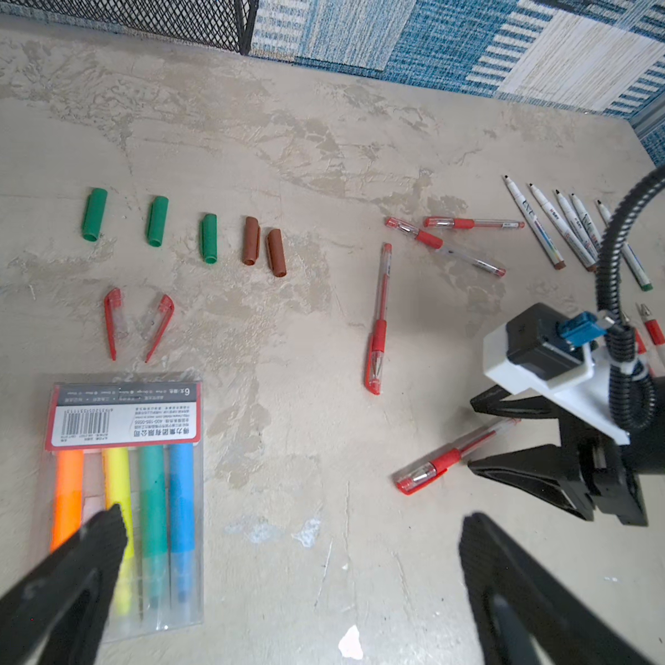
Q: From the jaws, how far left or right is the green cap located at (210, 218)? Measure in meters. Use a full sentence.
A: Relative to the jaws, the side-to-side position of the green cap located at (210, 218) is 0.07 m to the left.
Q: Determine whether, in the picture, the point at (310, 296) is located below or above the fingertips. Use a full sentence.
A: The point at (310, 296) appears above the fingertips in the picture.
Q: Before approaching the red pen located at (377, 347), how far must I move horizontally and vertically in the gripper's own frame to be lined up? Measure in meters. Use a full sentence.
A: It's 0.07 m to the right and 0.08 m down in the gripper's frame.
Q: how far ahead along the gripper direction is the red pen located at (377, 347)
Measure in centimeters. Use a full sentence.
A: In the gripper's forward direction, the gap from the tips to the red pen located at (377, 347) measures 22 cm.
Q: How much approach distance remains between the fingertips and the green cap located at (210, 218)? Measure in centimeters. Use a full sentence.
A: The approach depth from the fingertips to the green cap located at (210, 218) is about 27 cm.
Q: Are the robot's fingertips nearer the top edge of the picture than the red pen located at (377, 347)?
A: No.
